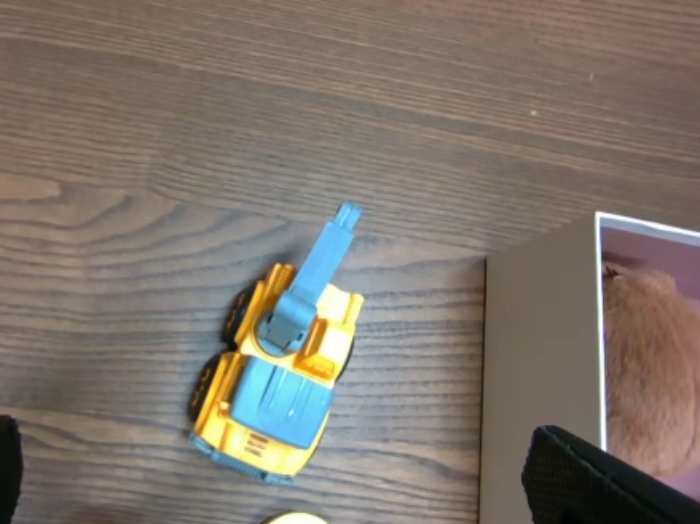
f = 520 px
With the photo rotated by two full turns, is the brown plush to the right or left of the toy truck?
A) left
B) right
B
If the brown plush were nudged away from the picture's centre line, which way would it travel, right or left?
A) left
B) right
B
